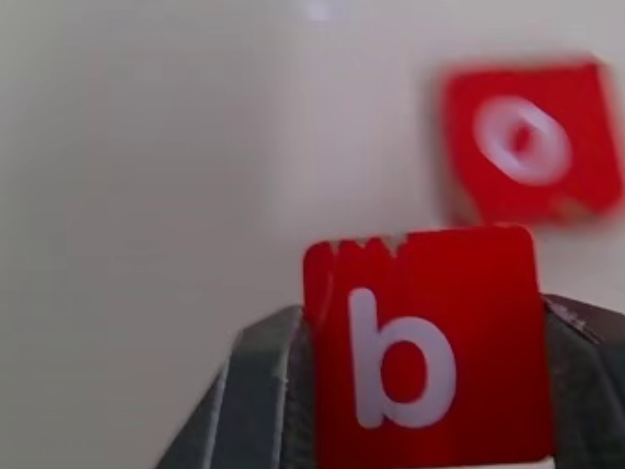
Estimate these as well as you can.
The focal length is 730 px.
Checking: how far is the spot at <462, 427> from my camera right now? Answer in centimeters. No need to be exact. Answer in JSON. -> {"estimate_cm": 9}
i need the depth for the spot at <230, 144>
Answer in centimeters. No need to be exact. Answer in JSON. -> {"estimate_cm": 13}
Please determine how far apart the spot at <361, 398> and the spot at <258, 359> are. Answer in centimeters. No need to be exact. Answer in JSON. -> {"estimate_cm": 2}
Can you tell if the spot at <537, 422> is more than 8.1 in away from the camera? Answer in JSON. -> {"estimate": false}
